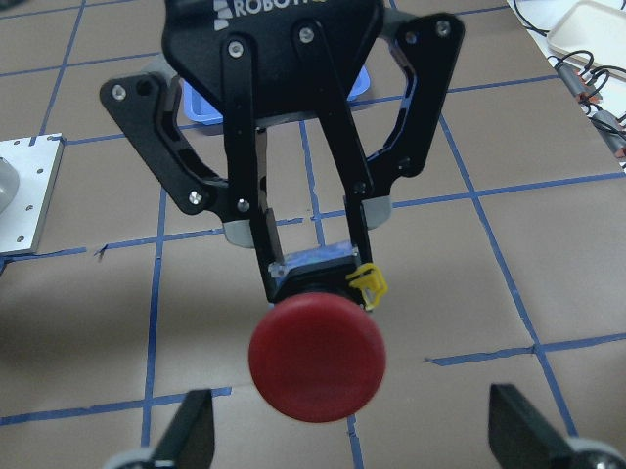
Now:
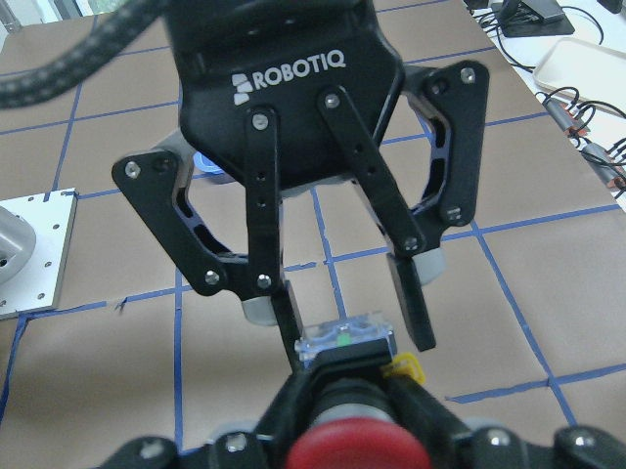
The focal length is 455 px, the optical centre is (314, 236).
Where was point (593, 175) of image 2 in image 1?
[600, 142]
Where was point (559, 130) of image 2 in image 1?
[569, 95]
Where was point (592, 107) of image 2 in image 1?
[605, 73]
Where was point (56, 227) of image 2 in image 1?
[40, 171]
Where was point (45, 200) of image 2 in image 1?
[31, 144]
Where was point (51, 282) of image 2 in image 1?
[31, 226]
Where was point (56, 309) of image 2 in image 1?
[35, 253]
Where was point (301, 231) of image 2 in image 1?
[290, 186]
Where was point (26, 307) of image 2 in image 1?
[5, 249]
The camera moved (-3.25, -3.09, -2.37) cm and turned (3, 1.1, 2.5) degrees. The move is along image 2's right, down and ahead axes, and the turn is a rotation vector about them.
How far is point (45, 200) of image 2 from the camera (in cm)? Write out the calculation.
In image 1: (31, 144)
Lens distortion: small
With the camera's turn undone = (31, 144) rotated by (-3, -1.1, -2.5) degrees = (18, 180)
Disparity in x = 18 - 45 = -27 px
Pixels from centre = 18 - 314 = -296 px
Depth = (focal length × move right - pixels from centre × move ahead) / disparity = (455 × (-3.25) - (-296) × (-2.37)) / (-27) = (-1478.75 - 701.52) / (-27) = -2180.27 / (-27) = 80.8 cm
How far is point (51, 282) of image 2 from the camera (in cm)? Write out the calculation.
In image 1: (31, 226)
Lens distortion: small
With the camera's turn undone = (31, 226) rotated by (-3, -1.1, -2.5) degrees = (19, 263)
Disparity in x = 19 - 51 = -32 px
Pixels from centre = 19 - 314 = -295 px
Depth = (focal length × move right - pixels from centre × move ahead) / disparity = (455 × (-3.25) - (-295) × (-2.37)) / (-32) = (-1478.75 - 699.15) / (-32) = -2177.9 / (-32) = 68.1 cm
